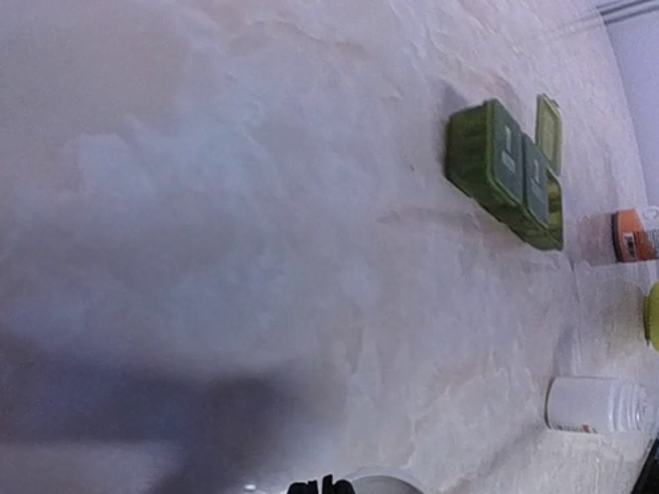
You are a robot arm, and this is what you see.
[request] the depth at the surface at [31, 449]?
A: 75 mm
B: 131 mm
[reply] A: 75 mm
[request] Please tell me the depth of the surface at [428, 17] as seen from the camera.
A: 97 mm
B: 46 mm
C: 203 mm
[reply] C: 203 mm
[request] From the surface at [340, 376], how far is the surface at [469, 402]?
A: 162 mm
B: 78 mm
C: 338 mm
[reply] B: 78 mm
